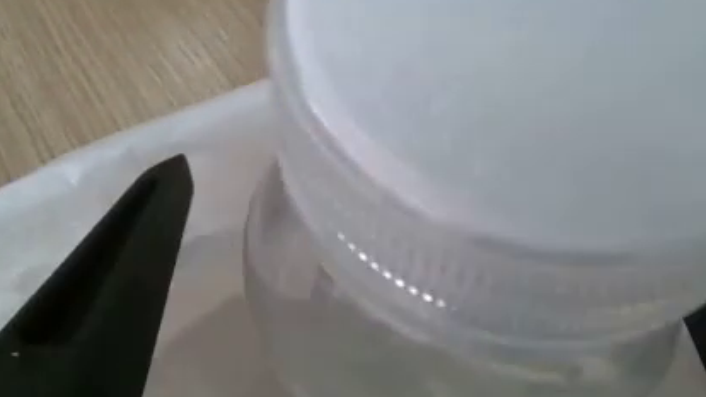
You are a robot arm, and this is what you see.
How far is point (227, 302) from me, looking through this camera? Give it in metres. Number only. 0.228
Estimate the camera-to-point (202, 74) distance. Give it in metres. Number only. 0.275
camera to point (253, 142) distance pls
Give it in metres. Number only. 0.259
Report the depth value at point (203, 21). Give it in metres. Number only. 0.290
